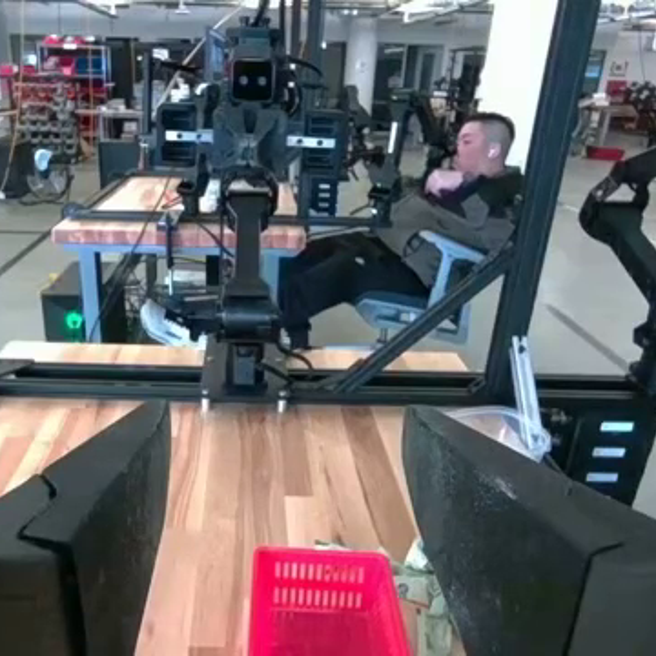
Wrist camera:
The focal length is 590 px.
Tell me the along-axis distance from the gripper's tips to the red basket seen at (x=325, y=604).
About 29.5cm.
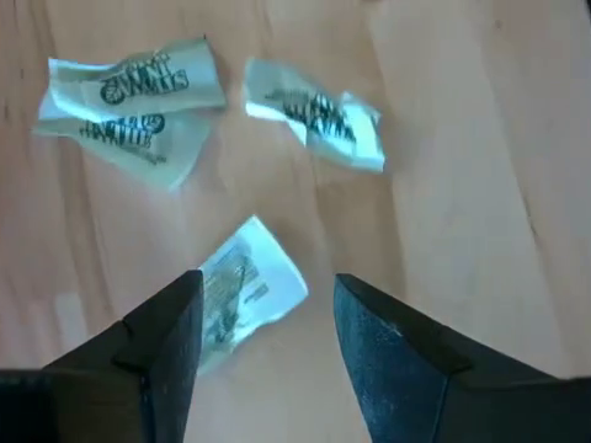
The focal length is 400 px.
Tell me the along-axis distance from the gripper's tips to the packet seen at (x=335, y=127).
About 5.8cm.
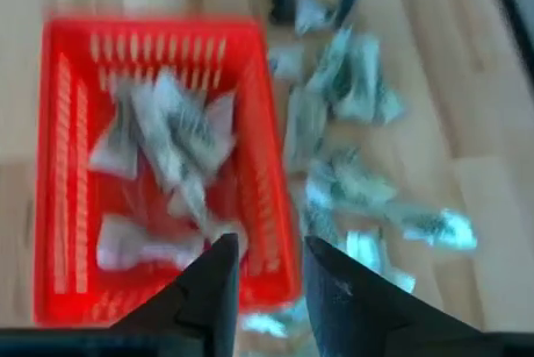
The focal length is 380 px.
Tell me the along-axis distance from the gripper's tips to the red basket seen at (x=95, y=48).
About 12.5cm.
